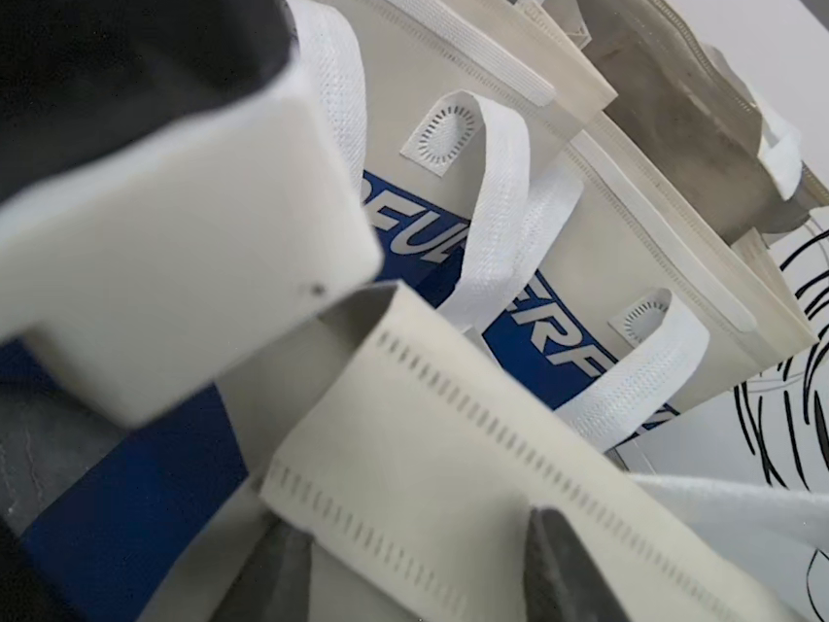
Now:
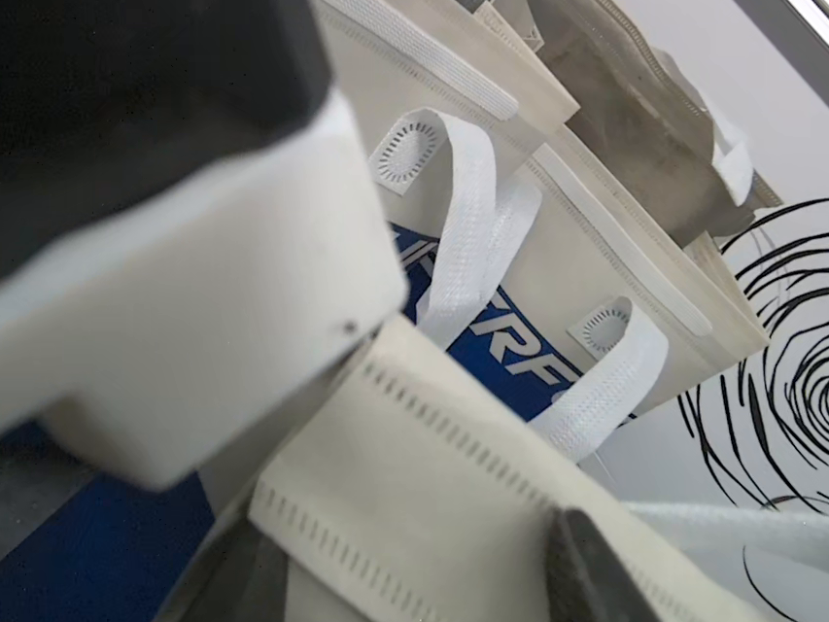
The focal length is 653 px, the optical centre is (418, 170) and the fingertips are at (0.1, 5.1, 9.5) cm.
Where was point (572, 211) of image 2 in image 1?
[613, 200]
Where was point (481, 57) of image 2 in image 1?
[518, 44]
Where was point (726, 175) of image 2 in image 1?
[773, 169]
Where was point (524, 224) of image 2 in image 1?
[563, 212]
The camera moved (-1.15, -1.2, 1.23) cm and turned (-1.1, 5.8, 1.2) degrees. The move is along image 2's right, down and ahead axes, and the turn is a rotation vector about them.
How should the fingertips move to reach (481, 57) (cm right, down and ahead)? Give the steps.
In image 1: (518, 44)
Lens distortion: small
With the camera's turn undone = (518, 44) rotated by (1.1, -5.8, -1.2) degrees = (449, 31)
Disparity in x = 449 − 481 = -32 px
Pixels from centre = 449 − 418 = 31 px
Depth = (focal length × move right − pixels from centre × move ahead) ÷ disparity = (653 × (-1.15) − 31 × 1.23) ÷ (-32) = (-750.95 − 38.13) ÷ (-32) = -789.08 ÷ (-32) = 24.7 cm
Right of the camera ≈ 2.4 cm
Down from the camera ≈ -4.0 cm
Offset = (right, down, depth) − fingertips = (2.4, -4.0, 24.7) − (0.1, 5.1, 9.5) = (2.3, -9.1, 15.2) cm
If I closed now, would that point be between the fingertips? no
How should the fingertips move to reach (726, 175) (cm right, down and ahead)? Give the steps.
In image 1: (773, 169)
Lens distortion: small
With the camera's turn undone = (773, 169) rotated by (1.1, -5.8, -1.2) degrees = (691, 150)
Disparity in x = 691 − 726 = -35 px
Pixels from centre = 691 − 418 = 273 px
Depth = (focal length × move right − pixels from centre × move ahead) ÷ disparity = (653 × (-1.15) − 273 × 1.23) ÷ (-35) = (-750.95 − 335.79) ÷ (-35) = -1086.74 ÷ (-35) = 31.0 cm
Right of the camera = (x − centre x) × depth ÷ focal length = (726 − 418) × 31.0 ÷ 653 = 14.6 cm
Down from the camera = (y − centre y) × depth ÷ focal length = (175 − 170) × 31.0 ÷ 653 = 0.2 cm
Offset = (right, down, depth) − fingertips = (14.6, 0.2, 31.0) − (0.1, 5.1, 9.5) = (14.5, -4.9, 21.5) cm
If I closed now, would that point be between the fingertips? no
